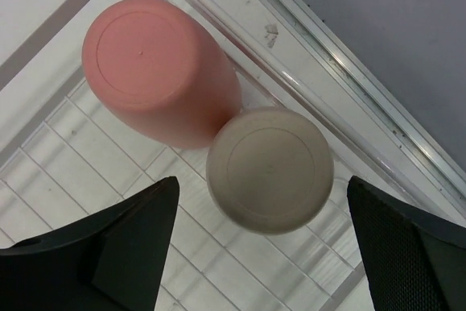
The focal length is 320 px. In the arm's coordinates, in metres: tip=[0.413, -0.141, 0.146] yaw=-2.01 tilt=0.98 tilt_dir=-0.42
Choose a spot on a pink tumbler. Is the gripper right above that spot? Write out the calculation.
Pink tumbler: pixel (156, 68)
Going straight down, the gripper lands at: (261, 178)
Offset right in the image: about -0.045 m
Offset up in the image: about 0.047 m
Image right, in the arm's axes = (cos(yaw), sin(yaw)) = (cos(-2.01), sin(-2.01)) = (-0.425, -0.905)
Image up, in the arm's axes = (-sin(yaw), cos(yaw)) = (0.905, -0.425)
Move = offset right * image right + offset up * image up = -0.045 * (-0.425, -0.905) + 0.047 * (0.905, -0.425) = (0.062, 0.021) m
New position = tip + move = (0.413, -0.141) + (0.062, 0.021) = (0.475, -0.120) m
Length of the move = sqrt(0.062^2 + 0.021^2) = 0.065 m
Lined up (within 0.02 m)? 0.065 >= 0.02, so no
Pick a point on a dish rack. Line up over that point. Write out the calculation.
Dish rack: pixel (74, 161)
Going straight down, the gripper lands at: (261, 178)
Offset right in the image: about -0.173 m
Offset up in the image: about 0.011 m
Image right, in the arm's axes = (cos(yaw), sin(yaw)) = (cos(-2.01), sin(-2.01)) = (-0.425, -0.905)
Image up, in the arm's axes = (-sin(yaw), cos(yaw)) = (0.905, -0.425)
Move = offset right * image right + offset up * image up = -0.173 * (-0.425, -0.905) + 0.011 * (0.905, -0.425) = (0.083, 0.152) m
New position = tip + move = (0.413, -0.141) + (0.083, 0.152) = (0.496, 0.011) m
Length of the move = sqrt(0.083^2 + 0.152^2) = 0.173 m
Already lined up (within 0.02 m)? 0.173 >= 0.02, so no
